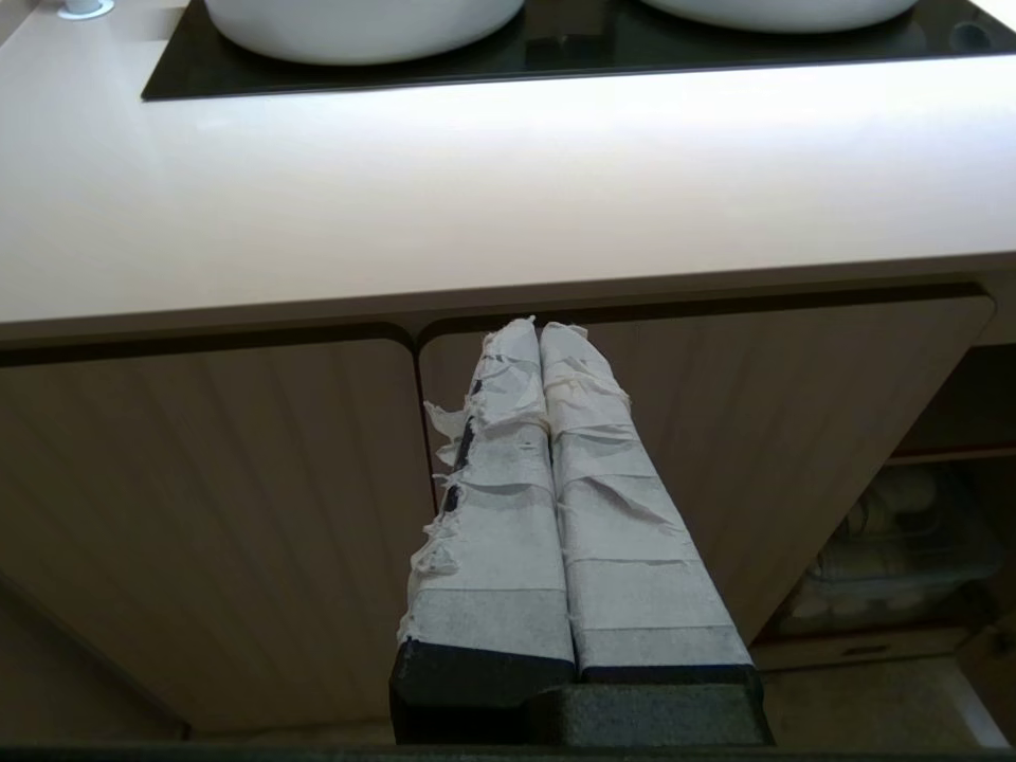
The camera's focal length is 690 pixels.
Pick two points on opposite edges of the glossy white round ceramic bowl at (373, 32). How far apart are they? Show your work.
Physical size ~ 25.5 cm
Endpoints: (221, 32), (492, 32)
Apparent size = 492 - 221 = 271 px
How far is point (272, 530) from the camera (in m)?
0.610
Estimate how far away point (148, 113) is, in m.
0.577
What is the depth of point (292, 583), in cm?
69.2
